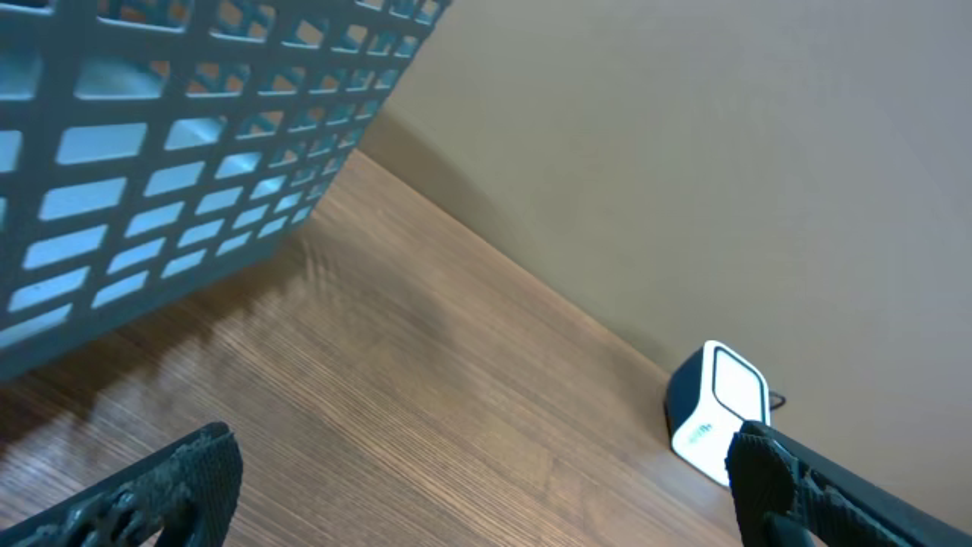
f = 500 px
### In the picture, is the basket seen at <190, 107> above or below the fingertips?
The basket seen at <190, 107> appears above the fingertips in the picture.

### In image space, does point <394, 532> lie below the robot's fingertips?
Yes.

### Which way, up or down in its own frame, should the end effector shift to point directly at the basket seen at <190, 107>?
It's up in the gripper's frame.

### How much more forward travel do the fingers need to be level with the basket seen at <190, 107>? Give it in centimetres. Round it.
11 centimetres along the approach axis.

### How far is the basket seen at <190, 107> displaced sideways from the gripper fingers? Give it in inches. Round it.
Probably 4 inches left.

